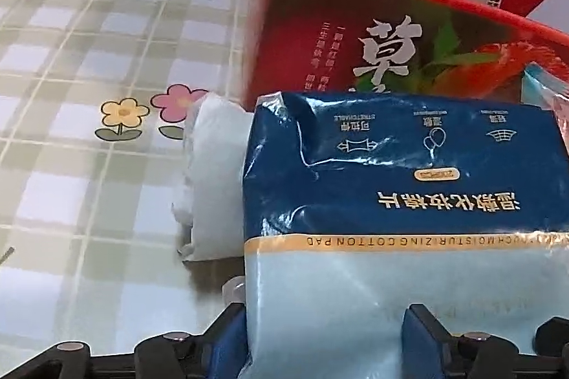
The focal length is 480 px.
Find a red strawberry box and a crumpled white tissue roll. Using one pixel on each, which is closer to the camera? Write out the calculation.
Red strawberry box: at (333, 35), depth ≈ 21.2 cm
Crumpled white tissue roll: at (216, 184), depth ≈ 18.2 cm
Depths: 18.2 < 21.2
Closer: crumpled white tissue roll
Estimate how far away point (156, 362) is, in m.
0.09
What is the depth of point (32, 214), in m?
0.20
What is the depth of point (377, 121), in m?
0.17
